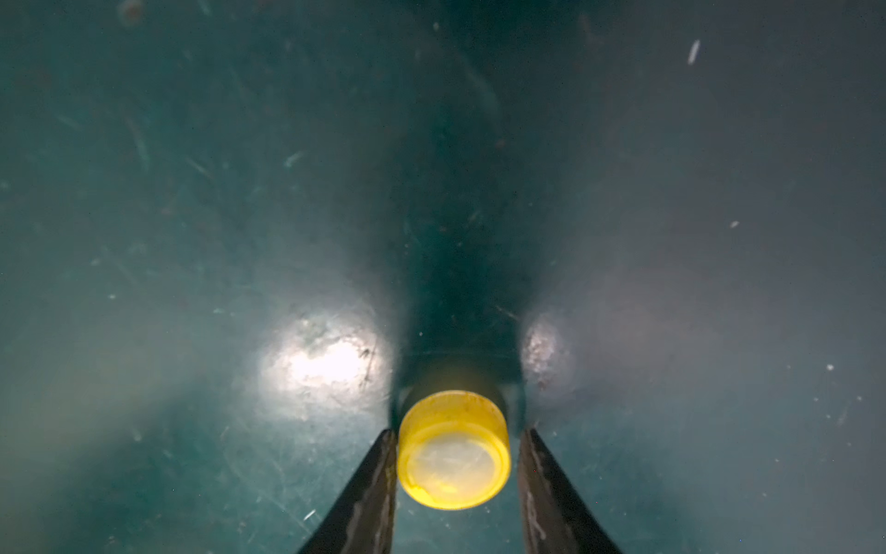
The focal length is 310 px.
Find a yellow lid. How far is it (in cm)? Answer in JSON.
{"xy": [453, 456], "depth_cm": 8.3}
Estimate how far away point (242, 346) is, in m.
0.089
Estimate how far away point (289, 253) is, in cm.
8.0
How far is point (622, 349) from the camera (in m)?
0.092
